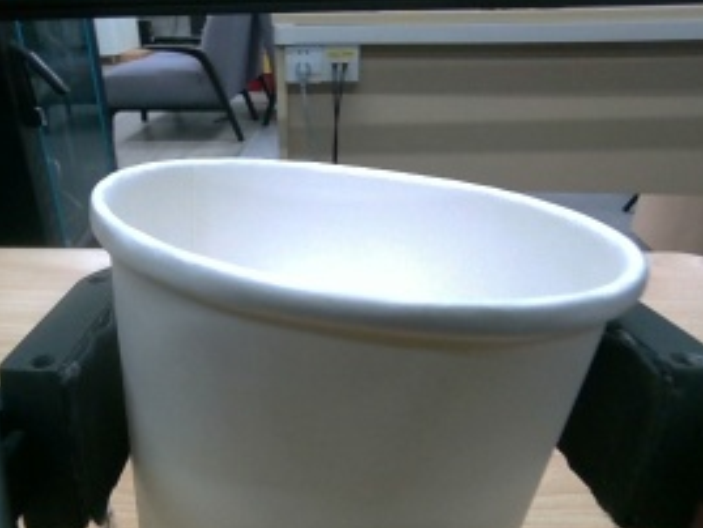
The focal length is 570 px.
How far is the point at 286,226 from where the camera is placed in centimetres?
12.3

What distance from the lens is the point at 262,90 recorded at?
11.851 ft

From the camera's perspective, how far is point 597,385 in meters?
0.08

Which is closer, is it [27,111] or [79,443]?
[79,443]

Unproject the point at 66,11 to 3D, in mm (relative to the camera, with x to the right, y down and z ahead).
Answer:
(-472, -419, 895)

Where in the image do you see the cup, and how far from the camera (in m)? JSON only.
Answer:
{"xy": [351, 388], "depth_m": 0.054}

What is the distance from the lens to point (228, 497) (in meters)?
0.06

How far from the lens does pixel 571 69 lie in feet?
4.46

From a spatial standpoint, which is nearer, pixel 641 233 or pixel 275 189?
pixel 275 189

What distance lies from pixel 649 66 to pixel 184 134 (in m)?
2.56

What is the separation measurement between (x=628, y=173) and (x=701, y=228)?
38.3 centimetres

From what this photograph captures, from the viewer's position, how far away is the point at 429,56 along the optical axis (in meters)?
1.33

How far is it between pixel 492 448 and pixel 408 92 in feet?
4.53

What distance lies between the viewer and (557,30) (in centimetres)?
130.1

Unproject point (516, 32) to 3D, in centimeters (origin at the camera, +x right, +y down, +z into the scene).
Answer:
(35.8, -51.1, 130.2)

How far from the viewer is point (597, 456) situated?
0.08 m

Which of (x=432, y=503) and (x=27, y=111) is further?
(x=27, y=111)

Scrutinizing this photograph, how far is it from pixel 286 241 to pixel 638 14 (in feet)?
4.70
